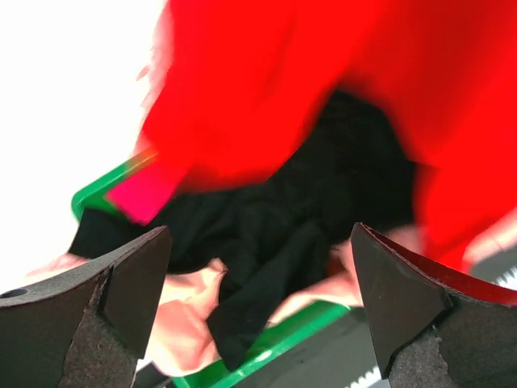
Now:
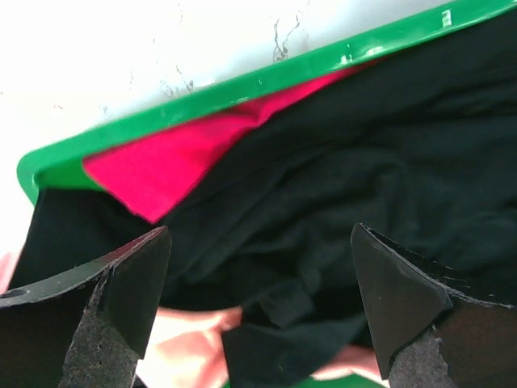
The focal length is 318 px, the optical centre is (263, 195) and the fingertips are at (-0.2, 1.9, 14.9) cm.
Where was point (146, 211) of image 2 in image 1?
[141, 217]
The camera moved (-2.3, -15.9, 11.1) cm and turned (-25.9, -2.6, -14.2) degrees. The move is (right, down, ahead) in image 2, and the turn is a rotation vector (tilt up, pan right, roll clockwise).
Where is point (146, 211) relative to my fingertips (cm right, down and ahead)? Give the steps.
In image 1: (141, 217)
Lens distortion: small
With the camera's turn undone = (141, 217) rotated by (25.9, 2.6, 14.2) degrees = (164, 36)
Shift in y = 36 - 211 = -175 px
Pixels from centre = 36 - 195 = -159 px
Depth = (focal length × move down - pixels from centre × move ahead) / shift = (318 × (-15.9) - (-159) × 11.1) / (-175) = (-5056.2 - (-1764.9)) / (-175) = -3291.3 / (-175) = 18.8 cm
Right of the camera = (x - centre x) × depth / focal length = (146 - 263) × 18.8 / 318 = -6.9 cm
Down from the camera = (y - centre y) × depth / focal length = (211 - 195) × 18.8 / 318 = 0.9 cm
From the fingertips = (right, down, depth) - fingertips = (-6.9, 0.9, 18.8) - (-0.2, 1.9, 14.9) = (-6.7, -1.0, 3.9) cm
Between the fingers? no
